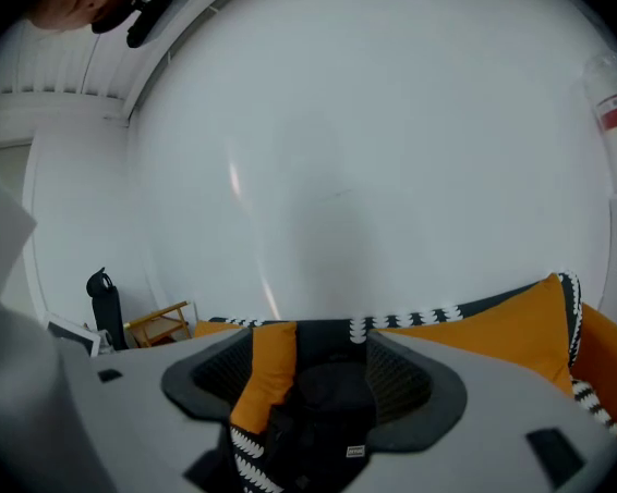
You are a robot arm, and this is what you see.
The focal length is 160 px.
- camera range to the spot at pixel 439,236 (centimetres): 34.9
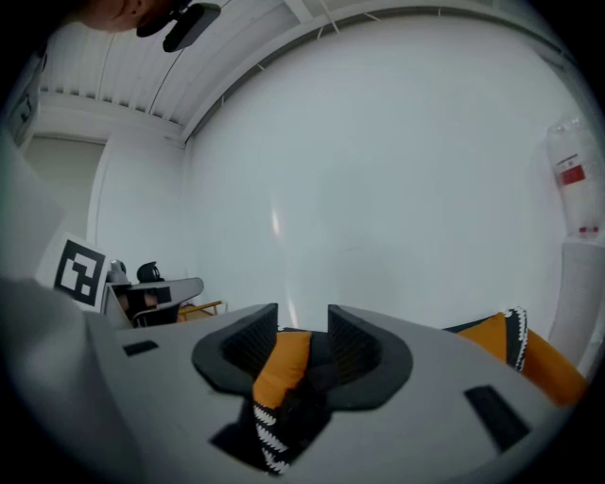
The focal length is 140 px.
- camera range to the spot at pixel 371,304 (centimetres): 50.6
